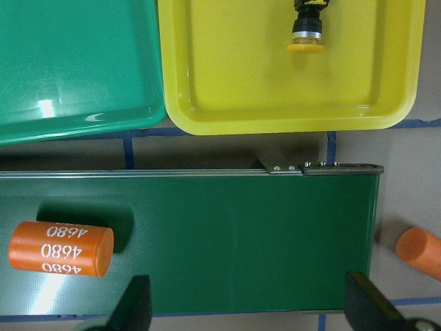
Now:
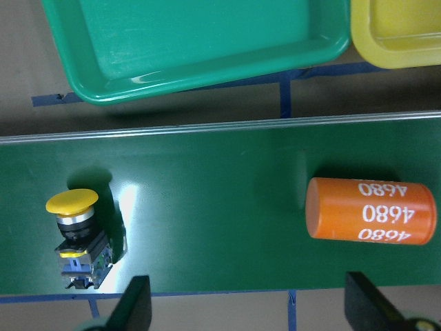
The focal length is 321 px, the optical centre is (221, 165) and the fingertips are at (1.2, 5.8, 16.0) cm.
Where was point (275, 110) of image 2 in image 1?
[117, 160]
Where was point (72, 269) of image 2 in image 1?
out of view
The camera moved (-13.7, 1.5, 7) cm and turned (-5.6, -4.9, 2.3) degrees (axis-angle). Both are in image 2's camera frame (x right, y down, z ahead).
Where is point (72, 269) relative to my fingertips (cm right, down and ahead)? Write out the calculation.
Same point in image 1: out of view, so can't triangulate
Estimated depth ~ 25.8 cm
Right of the camera = (x - centre x) * depth / focal length = (72 - 221) * 25.8 / 321 = -12.0 cm
Down from the camera = (y - centre y) * depth / focal length = (269 - 165) * 25.8 / 321 = 8.4 cm
Offset = (right, down, depth) - fingertips = (-12.0, 8.4, 25.8) - (1.2, 5.8, 16.0) = (-13.2, 2.6, 9.8) cm
Between the fingers? no
